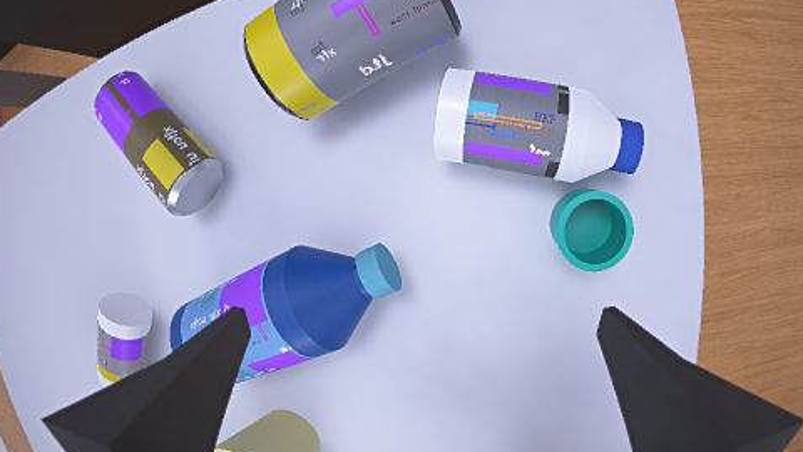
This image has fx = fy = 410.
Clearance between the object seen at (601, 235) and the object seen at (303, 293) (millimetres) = 93
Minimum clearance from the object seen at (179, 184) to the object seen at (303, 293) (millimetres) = 58
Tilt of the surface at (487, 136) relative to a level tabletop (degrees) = 25
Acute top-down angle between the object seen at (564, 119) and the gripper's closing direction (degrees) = 9
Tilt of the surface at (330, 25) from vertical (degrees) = 71
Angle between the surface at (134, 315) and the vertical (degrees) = 0
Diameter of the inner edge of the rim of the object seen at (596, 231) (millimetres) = 36
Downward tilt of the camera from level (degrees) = 74
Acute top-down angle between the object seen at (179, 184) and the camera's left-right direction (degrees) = 39
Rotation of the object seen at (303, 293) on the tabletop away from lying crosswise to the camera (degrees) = 26
